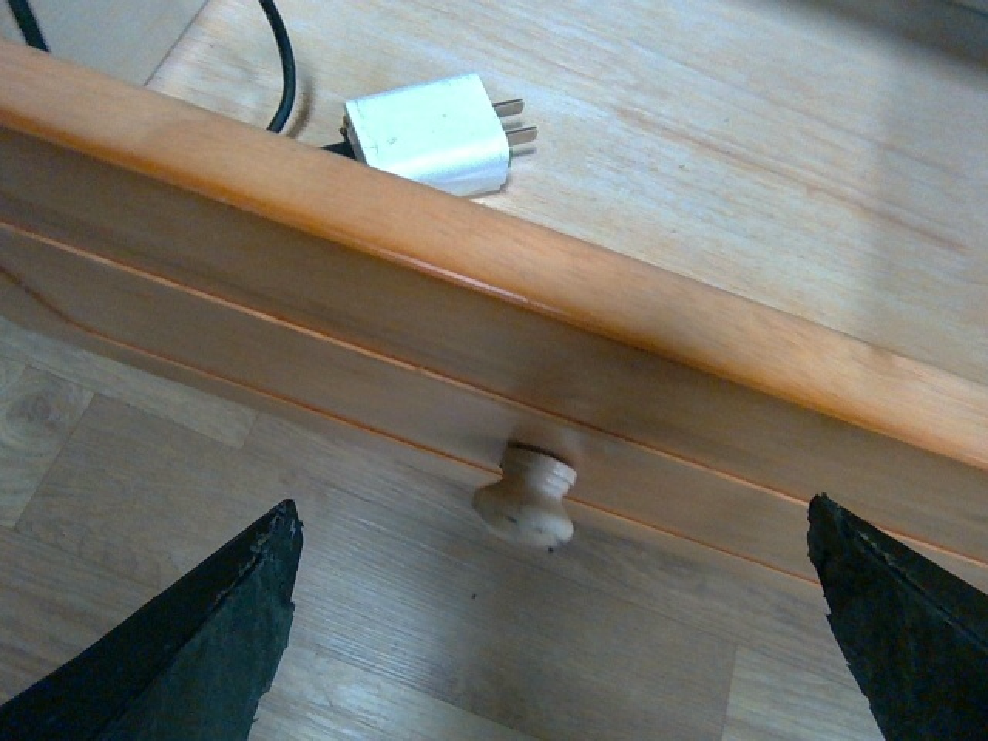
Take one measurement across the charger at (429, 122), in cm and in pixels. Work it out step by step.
Physical size ≈ 5.0 cm
Edge pixels: (359, 99), (511, 149)
Size in pixels = √((511 - 359)² + (149 - 99)²) = 160 px
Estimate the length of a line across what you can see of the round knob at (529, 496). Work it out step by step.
Physical size ≈ 2.1 cm
Edge pixels: (514, 541), (545, 453)
Size in pixels = √((545 - 514)² + (541 - 453)²) = 93 px
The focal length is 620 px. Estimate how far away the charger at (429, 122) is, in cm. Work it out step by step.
Depth = focal length × physical size / size in pixels = 620 × 5.0 / 160 = 19.4 cm
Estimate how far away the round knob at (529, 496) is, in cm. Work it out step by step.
Depth = focal length × physical size / size in pixels = 620 × 2.1 / 93 = 14.0 cm
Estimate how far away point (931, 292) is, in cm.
22.3
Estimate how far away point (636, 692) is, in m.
0.446
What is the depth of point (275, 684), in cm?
42.6
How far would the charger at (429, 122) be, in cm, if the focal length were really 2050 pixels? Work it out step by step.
Depth = focal length × physical size / size in pixels = 2050 × 5.0 / 160 = 64.1 cm
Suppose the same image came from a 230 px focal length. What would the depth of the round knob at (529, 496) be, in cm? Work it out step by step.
Depth = focal length × physical size / size in pixels = 230 × 2.1 / 93 = 5.2 cm
